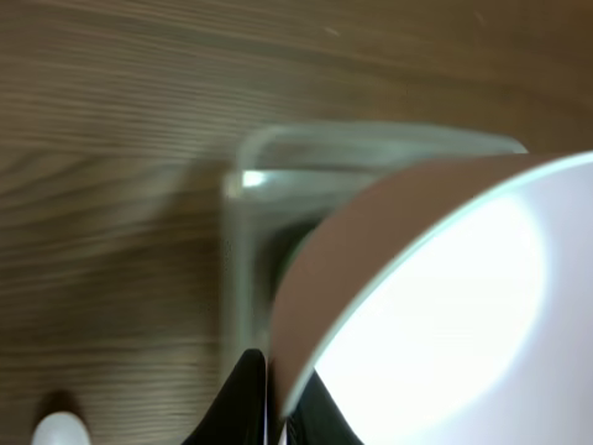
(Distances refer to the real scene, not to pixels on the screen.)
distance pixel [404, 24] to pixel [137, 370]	32.8 centimeters.
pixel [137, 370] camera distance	26.1 centimeters.
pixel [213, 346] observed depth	27.9 centimeters.
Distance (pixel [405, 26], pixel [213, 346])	28.9 centimeters.
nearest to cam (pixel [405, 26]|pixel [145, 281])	Pixel [145, 281].
